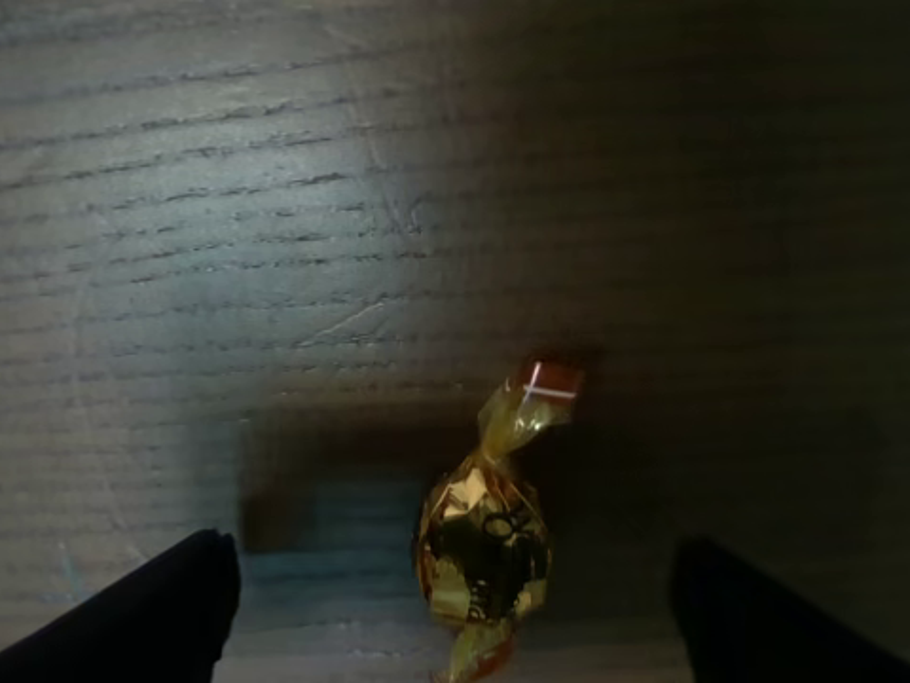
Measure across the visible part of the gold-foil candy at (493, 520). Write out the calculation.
Actual size ≈ 1.9 cm
Edges: (420, 508), (546, 529)
Size in pixels = sqrt((546 - 420)^2 + (529 - 508)^2) = 128 px
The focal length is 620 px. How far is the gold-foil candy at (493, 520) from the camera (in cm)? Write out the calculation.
Depth = focal length * actual size / size in pixels = 620 * 1.9 / 128 = 9.2 cm
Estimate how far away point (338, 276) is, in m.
0.092
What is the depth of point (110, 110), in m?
0.086
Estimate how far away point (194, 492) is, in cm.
10.1
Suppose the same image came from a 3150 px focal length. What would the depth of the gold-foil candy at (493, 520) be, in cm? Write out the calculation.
Depth = focal length * actual size / size in pixels = 3150 * 1.9 / 128 = 46.8 cm
